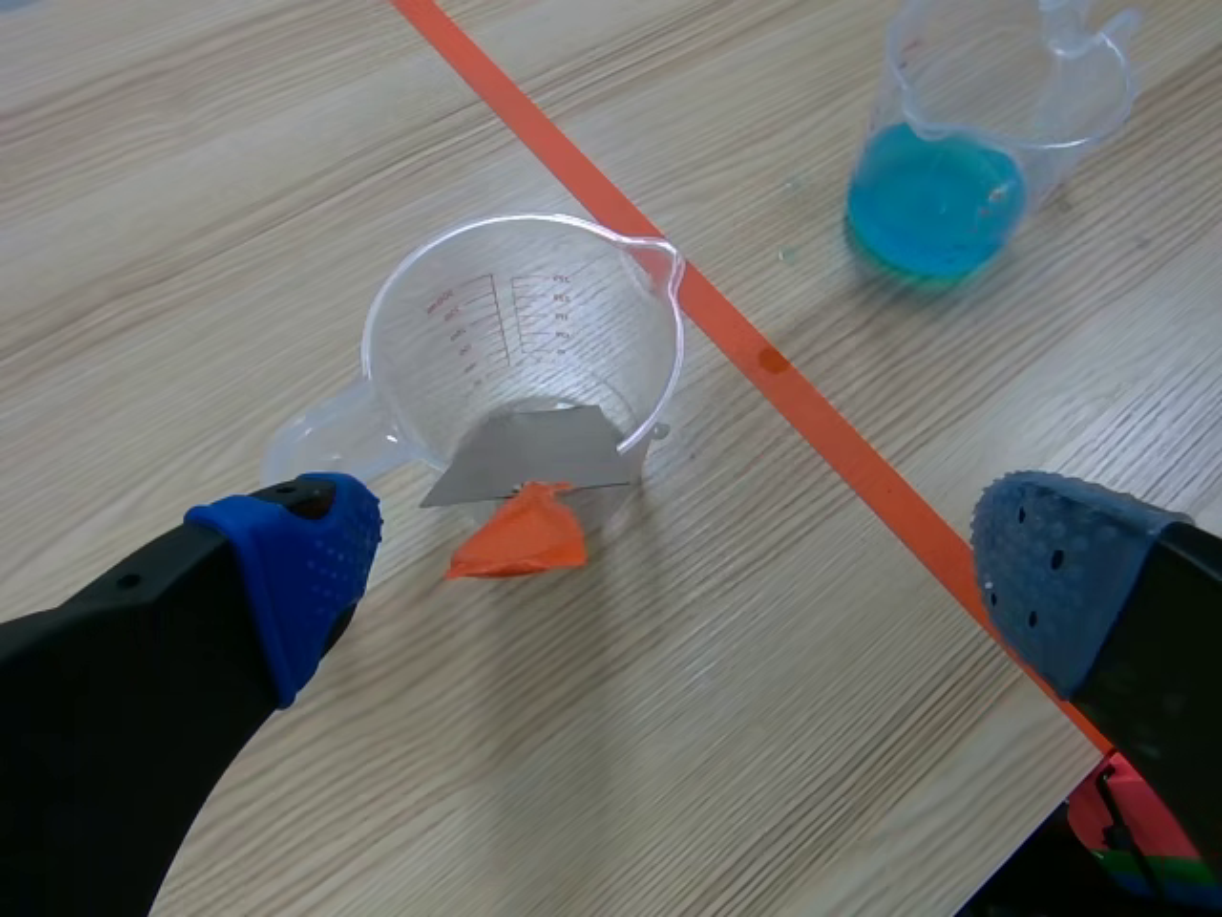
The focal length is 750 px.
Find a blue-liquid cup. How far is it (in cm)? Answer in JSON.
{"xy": [999, 90], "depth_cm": 32.7}
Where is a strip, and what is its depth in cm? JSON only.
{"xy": [881, 486], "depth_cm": 29.7}
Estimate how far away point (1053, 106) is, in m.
0.31
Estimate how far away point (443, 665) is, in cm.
26.2
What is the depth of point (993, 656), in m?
0.27
